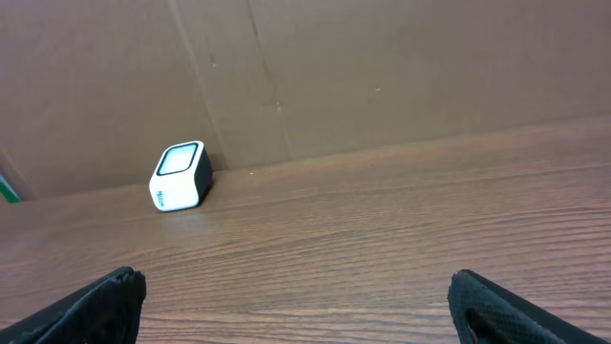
Input: Which is nearer to the camera, would you say: the spot at pixel (15,152) or the spot at pixel (349,211)?
Output: The spot at pixel (349,211)
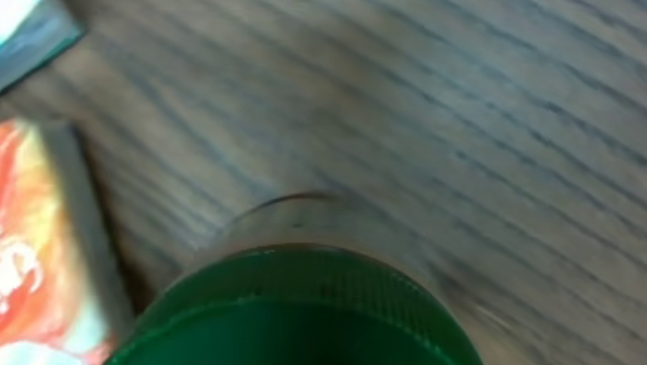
Input: Which is nearer to the camera, would you say: the spot at pixel (294,146) or the spot at pixel (53,314)?
Output: The spot at pixel (53,314)
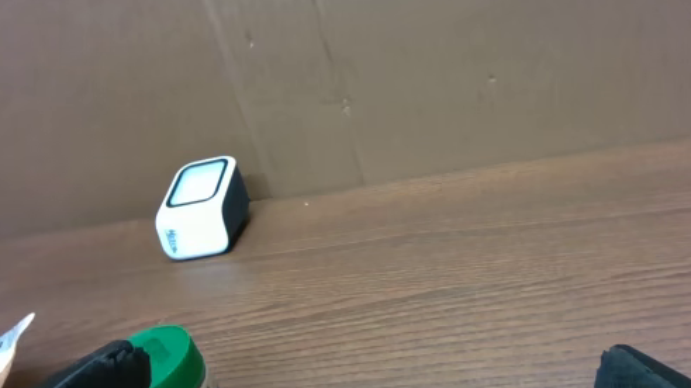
Input: Which is nearer to the camera, would you say: the spot at pixel (565,191) or the spot at pixel (137,134)?
Output: The spot at pixel (565,191)
